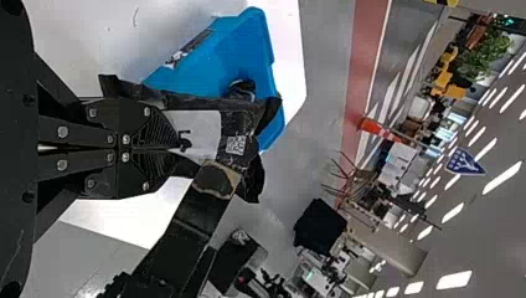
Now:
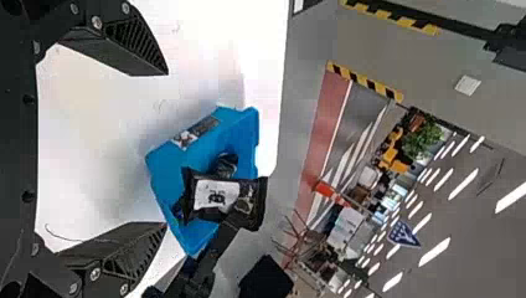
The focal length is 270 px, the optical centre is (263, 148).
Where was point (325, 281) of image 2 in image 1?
[379, 217]
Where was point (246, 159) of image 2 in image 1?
[264, 83]
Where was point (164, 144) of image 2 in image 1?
[154, 72]
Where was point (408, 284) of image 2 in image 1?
[471, 213]
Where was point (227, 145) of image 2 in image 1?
[239, 70]
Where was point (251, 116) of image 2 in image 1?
[254, 18]
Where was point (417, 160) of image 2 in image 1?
[477, 81]
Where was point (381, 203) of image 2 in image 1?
[435, 134]
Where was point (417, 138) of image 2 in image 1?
[476, 55]
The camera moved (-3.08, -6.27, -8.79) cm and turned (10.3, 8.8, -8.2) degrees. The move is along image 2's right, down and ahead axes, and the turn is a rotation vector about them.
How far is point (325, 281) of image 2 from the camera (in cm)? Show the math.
In image 1: (379, 217)
Lens distortion: small
With the camera's turn undone = (379, 217) rotated by (-10.3, -8.8, 8.2) degrees = (324, 280)
Parallax in x = 324 − 325 = -1 px, too small to triangulate
Estimated depth ≈ 690.0 cm
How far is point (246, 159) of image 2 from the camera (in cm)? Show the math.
In image 1: (264, 83)
Lens distortion: small
With the camera's turn undone = (264, 83) rotated by (-10.3, -8.8, 8.2) degrees = (229, 130)
Parallax in y = 130 − 159 = -29 px
Pixels from centre = 130 − 148 = -18 px
Depth = (focal length × move down − pixels from centre × move ahead) / parallax = (270 × (-6.27) − (-18) × (-8.79)) / (-29) = (-1692.9 − 158.22) / (-29) = -1851.12 / (-29) = 63.8 cm
